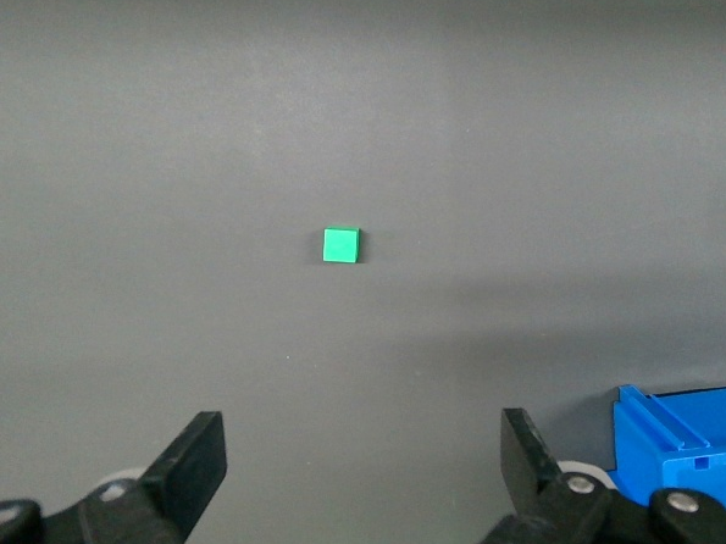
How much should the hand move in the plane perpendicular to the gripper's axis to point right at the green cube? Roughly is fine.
5cm to the left and 6cm up
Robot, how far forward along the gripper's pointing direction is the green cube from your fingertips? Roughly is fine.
36cm
